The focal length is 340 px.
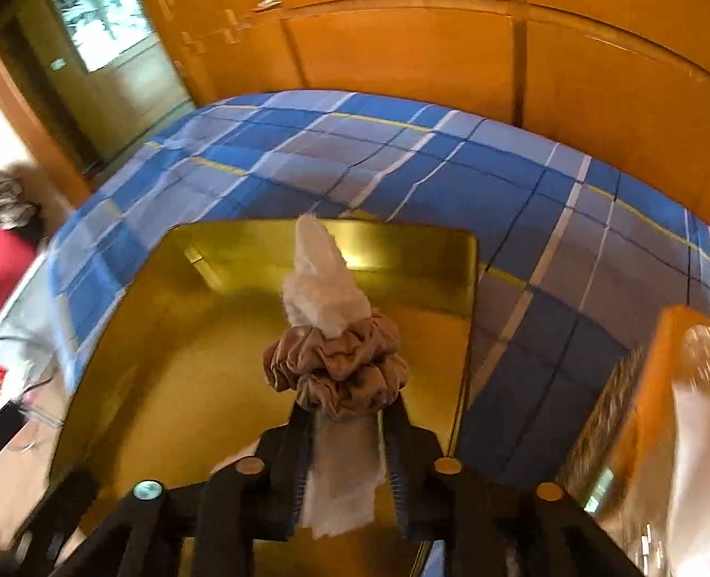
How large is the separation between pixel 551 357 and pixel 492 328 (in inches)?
1.82

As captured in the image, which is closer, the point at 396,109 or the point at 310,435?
the point at 310,435

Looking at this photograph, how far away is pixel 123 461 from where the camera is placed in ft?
0.70

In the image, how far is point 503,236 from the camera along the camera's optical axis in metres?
0.26

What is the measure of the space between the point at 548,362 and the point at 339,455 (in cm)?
15.8

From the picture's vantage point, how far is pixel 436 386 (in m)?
0.20

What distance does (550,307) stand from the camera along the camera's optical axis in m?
0.21

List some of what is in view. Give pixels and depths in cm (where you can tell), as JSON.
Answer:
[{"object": "ornate silver tissue box", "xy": [709, 422]}, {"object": "gold tray", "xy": [179, 323], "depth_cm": 28.5}, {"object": "brown scrunchie", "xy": [339, 367], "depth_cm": 9.6}, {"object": "white fluffy cloth", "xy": [325, 284], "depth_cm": 10.6}]

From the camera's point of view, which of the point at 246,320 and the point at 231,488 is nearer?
the point at 231,488

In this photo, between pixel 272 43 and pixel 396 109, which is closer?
pixel 396 109

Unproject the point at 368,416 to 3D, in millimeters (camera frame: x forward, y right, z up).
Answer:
(103, 5, -41)

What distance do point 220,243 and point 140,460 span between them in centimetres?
20.5

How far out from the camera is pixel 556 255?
23.3 centimetres

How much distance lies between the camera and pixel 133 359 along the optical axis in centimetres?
26.2

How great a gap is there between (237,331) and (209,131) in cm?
46.4

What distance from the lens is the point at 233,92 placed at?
1320 millimetres

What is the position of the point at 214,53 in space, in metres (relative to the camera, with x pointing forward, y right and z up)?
(1.155, -0.617, 1.065)

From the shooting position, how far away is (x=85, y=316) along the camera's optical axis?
32.8 centimetres
